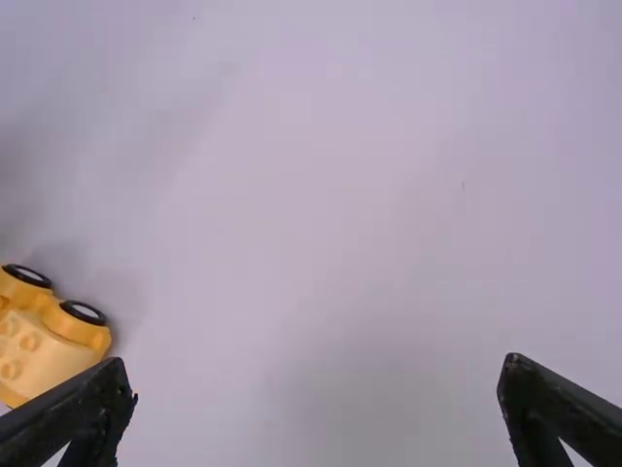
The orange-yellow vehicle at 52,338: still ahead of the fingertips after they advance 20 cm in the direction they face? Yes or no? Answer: no
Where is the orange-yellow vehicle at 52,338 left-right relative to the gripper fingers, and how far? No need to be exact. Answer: I'd say 6 in left.
